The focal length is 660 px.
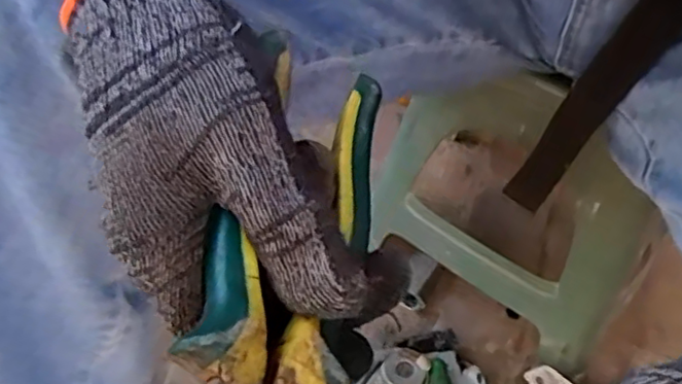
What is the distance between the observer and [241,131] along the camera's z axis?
0.18m

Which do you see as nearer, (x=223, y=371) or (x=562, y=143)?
(x=223, y=371)

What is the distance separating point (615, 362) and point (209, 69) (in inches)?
27.80

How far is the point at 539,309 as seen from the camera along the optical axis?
0.66 metres

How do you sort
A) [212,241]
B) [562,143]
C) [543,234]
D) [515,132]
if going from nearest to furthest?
[212,241]
[562,143]
[515,132]
[543,234]

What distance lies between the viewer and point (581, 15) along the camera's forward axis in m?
0.43

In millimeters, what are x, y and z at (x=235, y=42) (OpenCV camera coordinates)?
(-30, -42, 191)

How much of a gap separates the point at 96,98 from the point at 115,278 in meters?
0.26

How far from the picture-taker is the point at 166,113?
0.18 metres

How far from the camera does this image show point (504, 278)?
667 mm

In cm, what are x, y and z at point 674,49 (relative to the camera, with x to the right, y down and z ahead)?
(20.8, -8.8, 41.4)

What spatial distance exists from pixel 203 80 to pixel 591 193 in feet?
1.51

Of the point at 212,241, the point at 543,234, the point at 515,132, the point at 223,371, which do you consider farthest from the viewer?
the point at 543,234

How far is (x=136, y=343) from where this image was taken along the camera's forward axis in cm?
46.9

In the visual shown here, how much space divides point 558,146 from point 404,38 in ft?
0.48

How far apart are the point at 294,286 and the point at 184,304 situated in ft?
0.11

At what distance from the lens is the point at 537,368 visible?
676 mm

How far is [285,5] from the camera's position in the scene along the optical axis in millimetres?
370

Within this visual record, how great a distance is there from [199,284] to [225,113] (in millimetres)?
52

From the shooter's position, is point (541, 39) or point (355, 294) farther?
point (541, 39)

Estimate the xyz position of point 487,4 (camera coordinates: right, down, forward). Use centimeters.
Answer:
(9.9, -12.6, 45.2)

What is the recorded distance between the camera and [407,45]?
43.6cm

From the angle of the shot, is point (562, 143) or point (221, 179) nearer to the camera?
point (221, 179)
